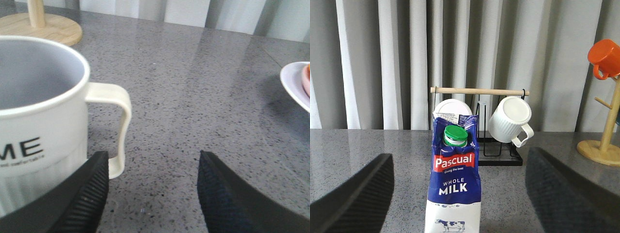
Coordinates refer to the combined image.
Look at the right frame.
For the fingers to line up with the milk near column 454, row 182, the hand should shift 1.1 centimeters left.
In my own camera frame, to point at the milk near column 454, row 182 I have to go down.
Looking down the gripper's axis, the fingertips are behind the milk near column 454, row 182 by 14.6 centimeters.
